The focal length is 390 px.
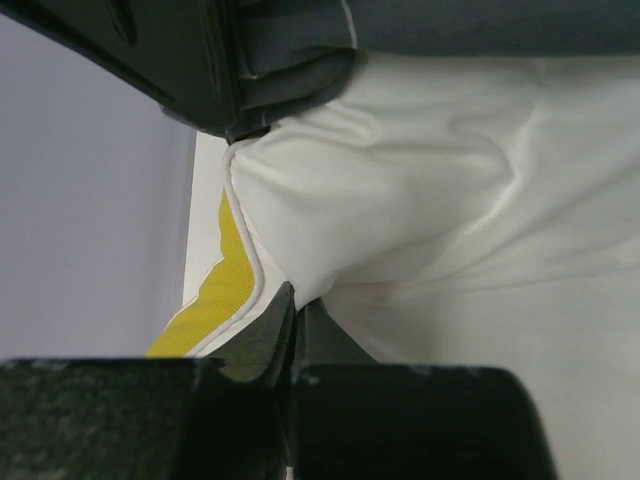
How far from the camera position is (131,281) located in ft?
1.427

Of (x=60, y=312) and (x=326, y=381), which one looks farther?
(x=60, y=312)

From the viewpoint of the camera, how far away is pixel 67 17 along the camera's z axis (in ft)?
0.275

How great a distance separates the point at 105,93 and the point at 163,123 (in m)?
0.076

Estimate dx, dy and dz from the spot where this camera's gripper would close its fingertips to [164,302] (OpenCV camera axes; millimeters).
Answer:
(-178, 52, 313)

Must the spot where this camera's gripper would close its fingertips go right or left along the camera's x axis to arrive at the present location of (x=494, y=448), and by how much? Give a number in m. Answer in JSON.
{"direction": "right", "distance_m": 0.018}

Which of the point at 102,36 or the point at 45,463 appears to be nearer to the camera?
the point at 45,463

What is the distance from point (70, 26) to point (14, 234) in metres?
0.340

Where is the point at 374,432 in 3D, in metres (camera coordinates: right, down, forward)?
(0.004, 0.014, 0.030)

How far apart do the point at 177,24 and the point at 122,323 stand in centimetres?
40.1

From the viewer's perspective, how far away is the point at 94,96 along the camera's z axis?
42.5 centimetres

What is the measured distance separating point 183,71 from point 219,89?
0.40 inches

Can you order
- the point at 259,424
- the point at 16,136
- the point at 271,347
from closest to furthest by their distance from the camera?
the point at 259,424, the point at 271,347, the point at 16,136

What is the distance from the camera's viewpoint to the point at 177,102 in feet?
0.346

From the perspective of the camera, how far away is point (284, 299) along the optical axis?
11.8 centimetres

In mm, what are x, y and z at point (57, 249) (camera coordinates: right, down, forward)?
(-253, 5, 374)

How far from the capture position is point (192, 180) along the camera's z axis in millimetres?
482

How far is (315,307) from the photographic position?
0.111 meters

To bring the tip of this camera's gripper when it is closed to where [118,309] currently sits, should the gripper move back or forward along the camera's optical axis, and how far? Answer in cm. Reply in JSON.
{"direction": "forward", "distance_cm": 26.9}

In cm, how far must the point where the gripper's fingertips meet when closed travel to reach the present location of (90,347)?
33.9

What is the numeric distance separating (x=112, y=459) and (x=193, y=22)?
0.297 ft

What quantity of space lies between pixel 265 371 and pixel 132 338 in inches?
16.42

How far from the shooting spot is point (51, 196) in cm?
37.4

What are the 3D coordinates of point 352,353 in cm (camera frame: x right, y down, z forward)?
(0.7, 2.2, 8.1)

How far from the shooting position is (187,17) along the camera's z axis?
3.43 inches

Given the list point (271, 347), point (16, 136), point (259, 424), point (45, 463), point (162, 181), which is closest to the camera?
point (45, 463)

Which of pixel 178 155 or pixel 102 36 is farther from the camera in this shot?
pixel 178 155
